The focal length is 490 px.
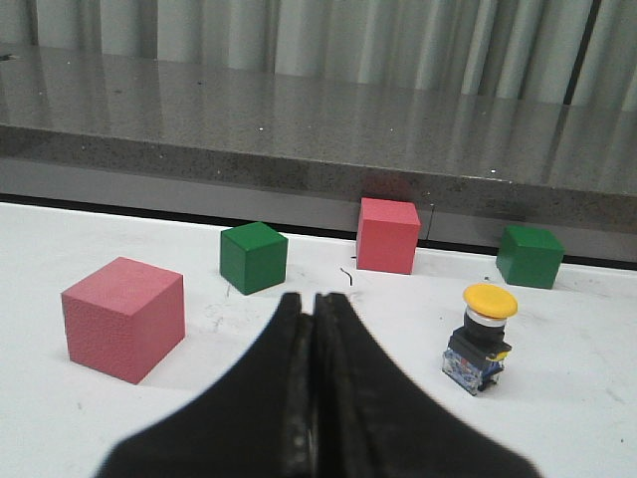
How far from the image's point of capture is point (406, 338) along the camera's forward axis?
1.408ft

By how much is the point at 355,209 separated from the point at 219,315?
0.721 feet

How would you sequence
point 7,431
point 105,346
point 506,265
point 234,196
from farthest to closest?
point 234,196
point 506,265
point 105,346
point 7,431

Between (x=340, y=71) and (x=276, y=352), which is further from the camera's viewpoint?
(x=340, y=71)

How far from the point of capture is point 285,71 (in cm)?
113.0

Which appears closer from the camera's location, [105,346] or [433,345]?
[105,346]

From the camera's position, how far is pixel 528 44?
1089 millimetres

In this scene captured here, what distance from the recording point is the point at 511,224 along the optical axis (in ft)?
1.874

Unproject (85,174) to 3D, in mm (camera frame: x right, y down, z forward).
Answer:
(-278, -50, 583)

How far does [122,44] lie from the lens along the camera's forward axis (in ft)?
3.742

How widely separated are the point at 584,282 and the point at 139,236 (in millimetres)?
499

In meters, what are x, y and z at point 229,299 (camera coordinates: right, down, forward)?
(-0.084, 0.077, 0.455)

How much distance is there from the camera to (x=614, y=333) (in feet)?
1.528

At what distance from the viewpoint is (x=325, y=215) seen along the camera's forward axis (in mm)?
586

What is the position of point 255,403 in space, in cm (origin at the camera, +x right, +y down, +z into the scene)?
(-0.9, 2.7, 7.0)

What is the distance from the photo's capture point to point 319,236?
1.963 ft

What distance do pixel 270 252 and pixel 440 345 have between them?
174 mm

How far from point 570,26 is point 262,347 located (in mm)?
1184

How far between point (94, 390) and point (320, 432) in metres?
0.303

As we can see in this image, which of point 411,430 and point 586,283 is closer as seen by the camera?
point 411,430

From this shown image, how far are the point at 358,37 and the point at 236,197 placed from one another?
664 mm

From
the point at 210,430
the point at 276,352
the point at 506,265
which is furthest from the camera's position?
the point at 506,265

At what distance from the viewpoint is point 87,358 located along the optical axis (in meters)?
0.355
